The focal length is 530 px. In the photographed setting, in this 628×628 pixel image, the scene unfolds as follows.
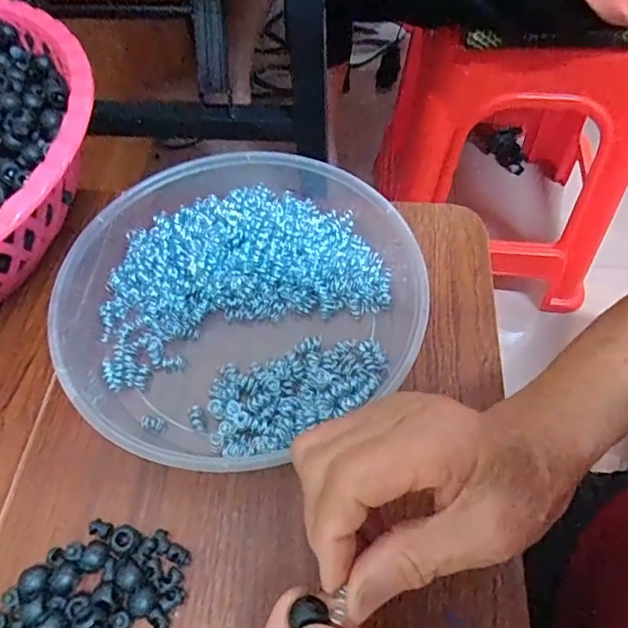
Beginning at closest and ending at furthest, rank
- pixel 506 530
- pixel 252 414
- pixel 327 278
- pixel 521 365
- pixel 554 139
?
pixel 506 530 < pixel 252 414 < pixel 327 278 < pixel 521 365 < pixel 554 139

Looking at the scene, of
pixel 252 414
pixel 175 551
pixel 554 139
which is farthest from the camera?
pixel 554 139

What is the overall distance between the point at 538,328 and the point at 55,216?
3.083 ft

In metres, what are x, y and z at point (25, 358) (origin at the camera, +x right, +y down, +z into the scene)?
(-0.190, 0.030, 0.350)

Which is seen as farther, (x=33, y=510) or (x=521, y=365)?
(x=521, y=365)

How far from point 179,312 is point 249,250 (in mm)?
63

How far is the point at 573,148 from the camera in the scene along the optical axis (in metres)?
1.28

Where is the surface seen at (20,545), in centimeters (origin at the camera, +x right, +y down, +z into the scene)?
(-16.2, 12.7, 29.1)

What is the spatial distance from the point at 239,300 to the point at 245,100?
25.7 cm

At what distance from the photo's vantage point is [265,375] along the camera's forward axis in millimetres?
329

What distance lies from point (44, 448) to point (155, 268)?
13.0cm

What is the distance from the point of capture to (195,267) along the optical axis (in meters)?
0.35

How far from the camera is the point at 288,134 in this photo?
0.53 m

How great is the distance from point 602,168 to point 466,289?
62.7 cm

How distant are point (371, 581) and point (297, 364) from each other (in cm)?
15.6

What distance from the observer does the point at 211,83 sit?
20.42 inches

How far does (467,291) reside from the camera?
369 mm

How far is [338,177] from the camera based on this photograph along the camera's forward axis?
0.38m

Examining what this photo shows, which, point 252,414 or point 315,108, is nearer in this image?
point 252,414

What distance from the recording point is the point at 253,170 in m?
0.40

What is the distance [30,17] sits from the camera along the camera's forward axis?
392 millimetres

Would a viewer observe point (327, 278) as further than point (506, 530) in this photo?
Yes

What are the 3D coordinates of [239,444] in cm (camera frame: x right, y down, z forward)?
(-4.2, 7.4, 30.1)
